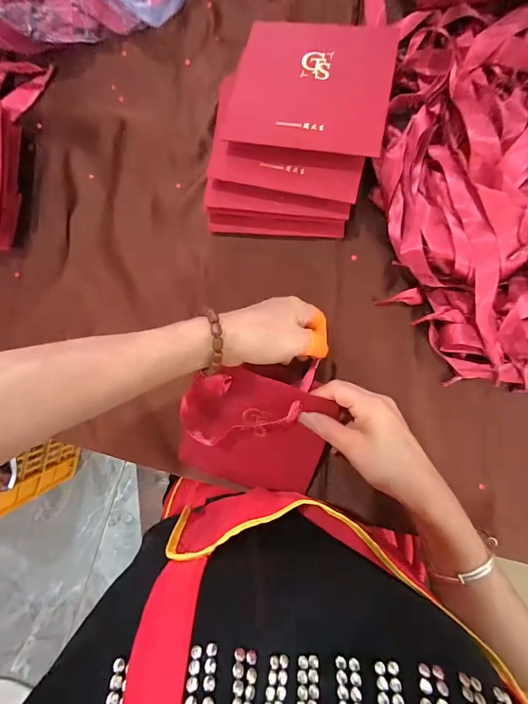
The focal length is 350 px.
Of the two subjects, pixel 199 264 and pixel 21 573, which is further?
pixel 21 573

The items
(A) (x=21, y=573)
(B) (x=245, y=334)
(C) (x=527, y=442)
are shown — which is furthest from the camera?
(A) (x=21, y=573)

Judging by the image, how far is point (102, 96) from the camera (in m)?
0.385

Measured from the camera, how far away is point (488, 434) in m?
0.351

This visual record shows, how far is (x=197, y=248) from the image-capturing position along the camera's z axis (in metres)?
0.370

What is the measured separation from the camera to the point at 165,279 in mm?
371

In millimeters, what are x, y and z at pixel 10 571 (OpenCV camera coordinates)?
(-755, 653, 1036)

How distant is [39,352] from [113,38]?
39.5 centimetres

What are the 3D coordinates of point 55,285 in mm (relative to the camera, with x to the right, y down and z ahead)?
(-236, -75, 393)

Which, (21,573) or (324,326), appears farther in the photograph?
(21,573)

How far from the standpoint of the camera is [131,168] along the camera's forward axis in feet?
1.256

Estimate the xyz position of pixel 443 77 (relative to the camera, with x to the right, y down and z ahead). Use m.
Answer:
(0.167, -0.256, 0.324)

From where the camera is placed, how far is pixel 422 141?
297 mm

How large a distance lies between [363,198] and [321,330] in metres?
0.145

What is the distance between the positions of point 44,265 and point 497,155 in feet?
1.515

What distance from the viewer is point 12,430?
0.629 feet

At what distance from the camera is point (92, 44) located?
15.09 inches

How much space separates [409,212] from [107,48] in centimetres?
37.7

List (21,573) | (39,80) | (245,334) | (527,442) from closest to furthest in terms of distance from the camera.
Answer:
(245,334), (527,442), (39,80), (21,573)

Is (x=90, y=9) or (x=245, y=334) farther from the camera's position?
(x=90, y=9)

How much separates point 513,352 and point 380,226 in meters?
0.168

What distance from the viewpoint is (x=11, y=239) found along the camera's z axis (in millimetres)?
388

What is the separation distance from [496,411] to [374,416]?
0.539 ft
